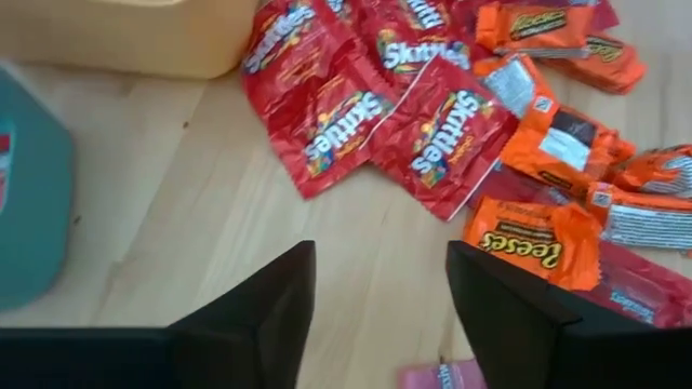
Depth aside, aligning with the yellow-orange bin located at (119, 39) needs a move of 13 centimeters to the left and 7 centimeters up.
Measured from the fingertips, the teal bin located at (31, 195) is 18 centimeters away.
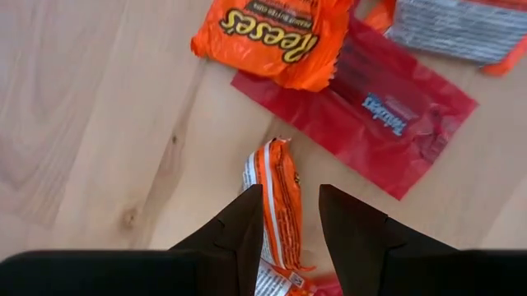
Depth aside, aligning with the flat red packet located at (380, 115) needs a move of 5 centimeters to the right and 3 centimeters up.
